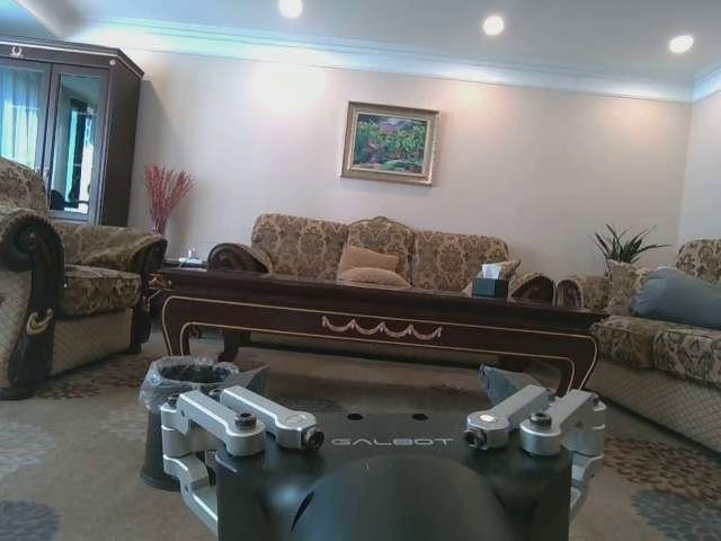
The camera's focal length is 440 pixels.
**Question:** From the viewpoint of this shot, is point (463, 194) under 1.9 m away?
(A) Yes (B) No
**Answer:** B

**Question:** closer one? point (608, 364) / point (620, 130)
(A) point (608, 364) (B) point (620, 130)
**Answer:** A

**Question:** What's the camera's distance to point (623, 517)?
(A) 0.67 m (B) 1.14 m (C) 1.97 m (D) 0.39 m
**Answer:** B

